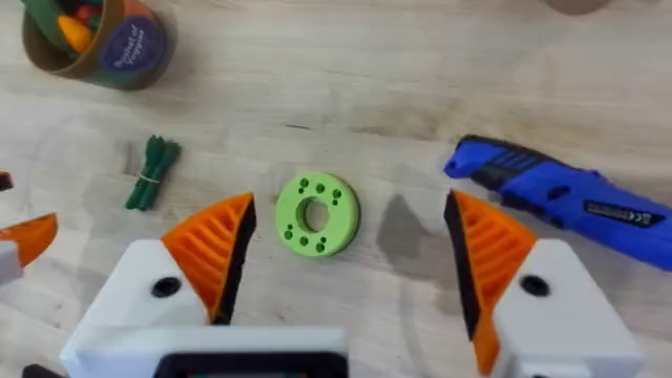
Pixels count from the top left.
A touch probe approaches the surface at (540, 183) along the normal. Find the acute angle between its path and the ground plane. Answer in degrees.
83
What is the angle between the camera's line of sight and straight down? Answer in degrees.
21
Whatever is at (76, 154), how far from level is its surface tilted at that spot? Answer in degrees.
0
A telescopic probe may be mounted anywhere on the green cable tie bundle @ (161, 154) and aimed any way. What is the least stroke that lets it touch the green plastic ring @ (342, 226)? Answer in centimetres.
16
